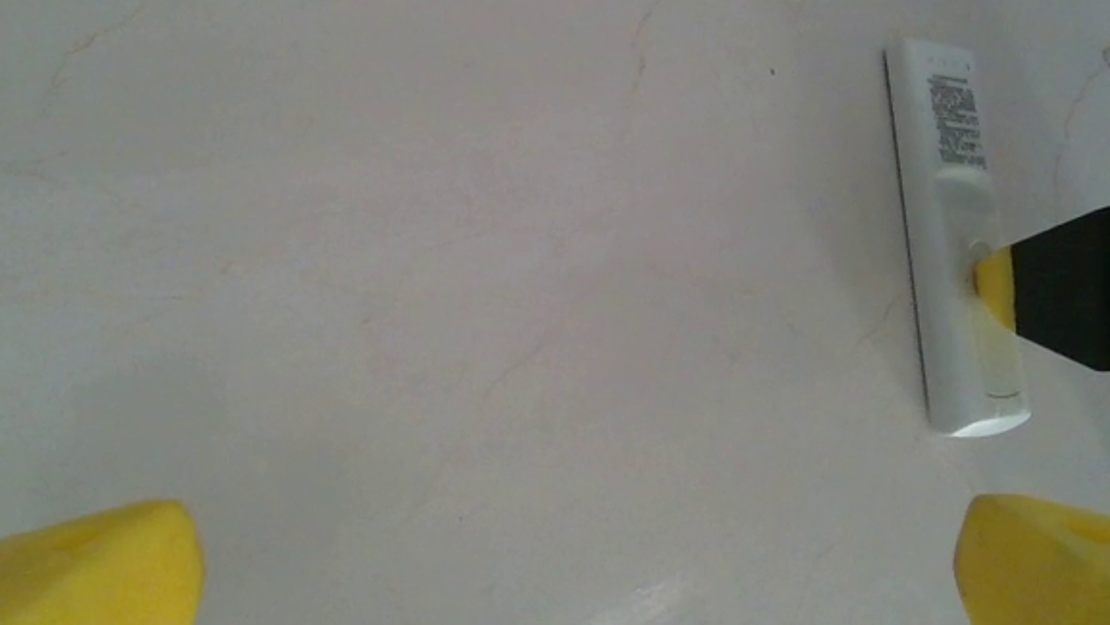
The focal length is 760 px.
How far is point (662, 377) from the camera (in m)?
0.27
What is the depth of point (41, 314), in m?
0.19
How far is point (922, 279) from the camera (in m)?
0.33
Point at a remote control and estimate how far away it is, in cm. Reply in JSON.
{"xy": [953, 247], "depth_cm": 32.8}
